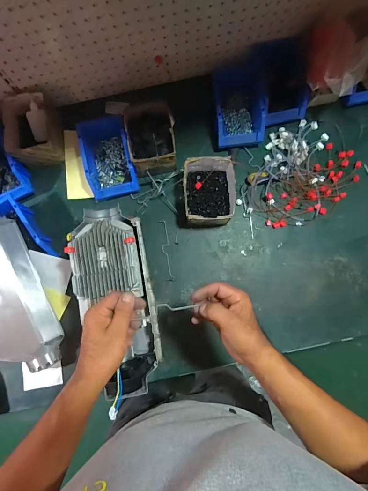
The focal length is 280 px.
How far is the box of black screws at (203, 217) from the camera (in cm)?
67.8
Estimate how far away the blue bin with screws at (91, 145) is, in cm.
70.2
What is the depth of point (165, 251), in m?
0.708
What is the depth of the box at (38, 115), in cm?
70.3
